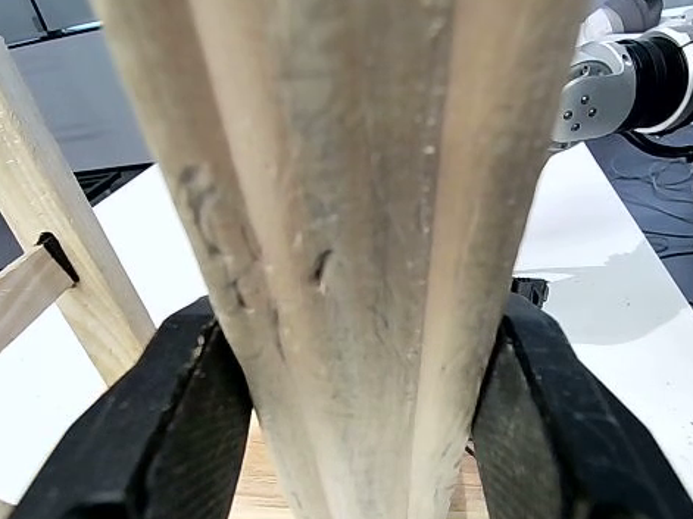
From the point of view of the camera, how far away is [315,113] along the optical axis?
48mm

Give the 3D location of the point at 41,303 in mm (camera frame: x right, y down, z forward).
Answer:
(-143, 21, 220)

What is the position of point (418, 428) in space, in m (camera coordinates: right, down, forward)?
(0.012, 0.028, 0.074)

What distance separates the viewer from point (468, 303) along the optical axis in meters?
0.061

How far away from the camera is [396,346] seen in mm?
63

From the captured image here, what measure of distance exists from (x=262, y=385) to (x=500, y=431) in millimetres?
38

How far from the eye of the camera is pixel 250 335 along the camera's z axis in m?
0.065

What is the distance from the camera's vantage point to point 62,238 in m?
0.222

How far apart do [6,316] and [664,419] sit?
1.070ft

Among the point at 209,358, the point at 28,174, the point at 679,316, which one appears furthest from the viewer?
the point at 679,316

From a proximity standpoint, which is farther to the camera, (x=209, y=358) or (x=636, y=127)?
(x=636, y=127)

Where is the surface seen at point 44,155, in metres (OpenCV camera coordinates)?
(-0.132, -0.046, 0.205)

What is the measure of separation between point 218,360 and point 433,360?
0.033 m

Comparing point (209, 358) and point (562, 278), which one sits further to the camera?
point (562, 278)

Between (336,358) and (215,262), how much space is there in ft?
0.071

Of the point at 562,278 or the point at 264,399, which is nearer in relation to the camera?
the point at 264,399

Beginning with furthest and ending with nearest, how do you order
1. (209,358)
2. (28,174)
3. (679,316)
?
(679,316) > (28,174) > (209,358)

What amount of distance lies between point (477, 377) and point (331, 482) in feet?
0.117

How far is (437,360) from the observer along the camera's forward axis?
0.216 ft

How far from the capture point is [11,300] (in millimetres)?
209

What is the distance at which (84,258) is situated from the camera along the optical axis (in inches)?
8.82

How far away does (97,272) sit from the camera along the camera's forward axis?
226 mm
